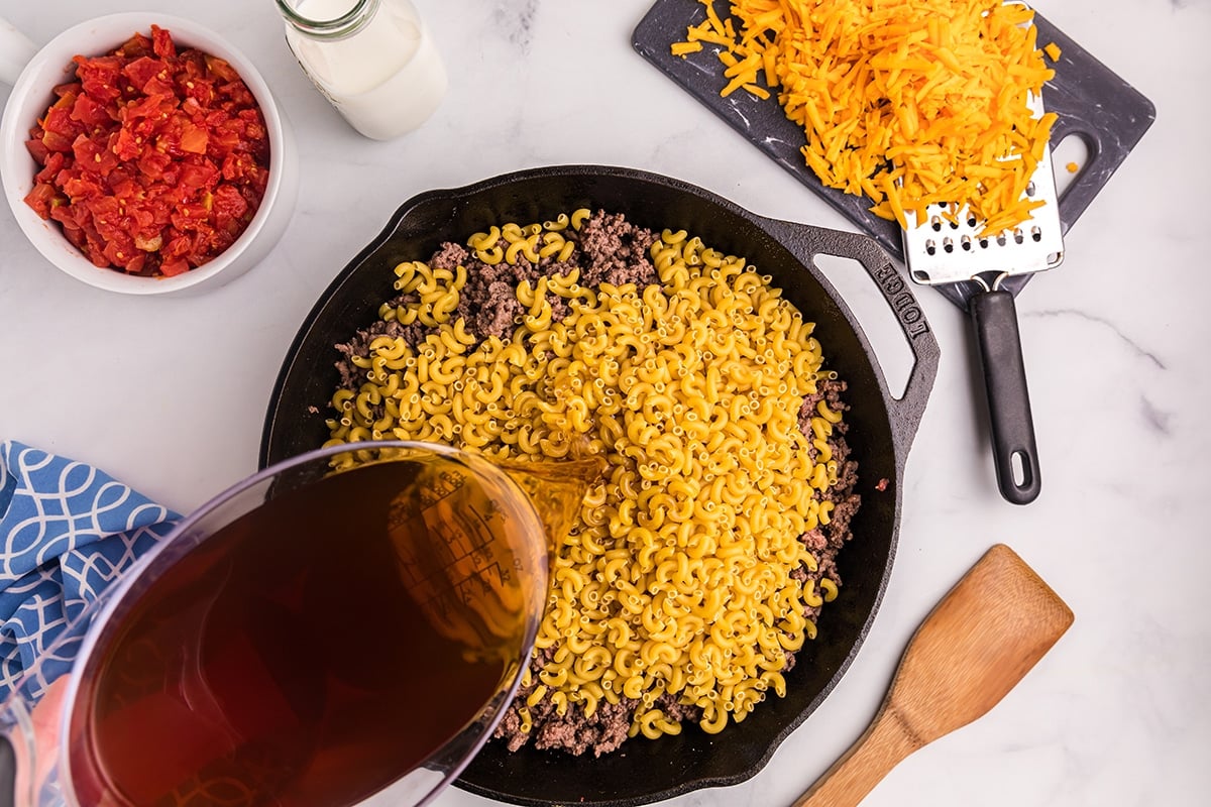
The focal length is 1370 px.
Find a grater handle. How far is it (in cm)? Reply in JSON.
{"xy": [1007, 395], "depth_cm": 69.5}
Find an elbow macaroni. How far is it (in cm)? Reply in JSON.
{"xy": [664, 449], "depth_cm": 60.3}
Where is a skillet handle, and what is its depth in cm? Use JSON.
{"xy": [895, 302], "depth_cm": 66.6}
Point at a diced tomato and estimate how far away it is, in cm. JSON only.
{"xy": [151, 157], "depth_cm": 62.4}
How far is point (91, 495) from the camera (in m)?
0.67
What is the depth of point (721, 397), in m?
0.63
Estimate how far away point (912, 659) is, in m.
0.71
